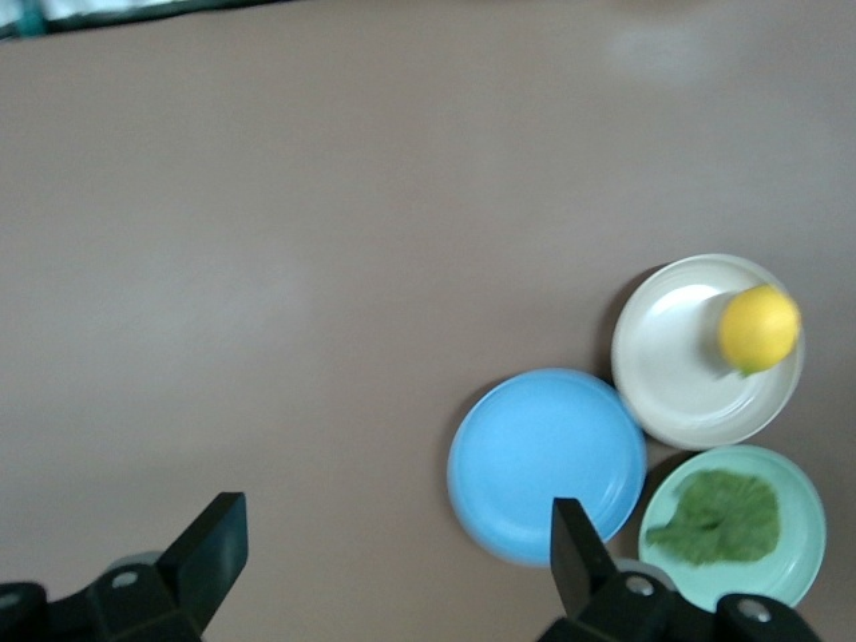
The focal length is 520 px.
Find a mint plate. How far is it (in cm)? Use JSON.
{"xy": [803, 514], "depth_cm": 54.3}
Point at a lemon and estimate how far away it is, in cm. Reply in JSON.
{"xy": [759, 328], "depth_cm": 49.1}
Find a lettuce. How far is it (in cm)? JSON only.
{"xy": [718, 516], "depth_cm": 54.3}
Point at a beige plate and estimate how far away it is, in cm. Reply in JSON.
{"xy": [669, 388], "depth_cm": 53.9}
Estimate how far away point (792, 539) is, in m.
0.55
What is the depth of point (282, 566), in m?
0.54
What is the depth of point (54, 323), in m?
0.52
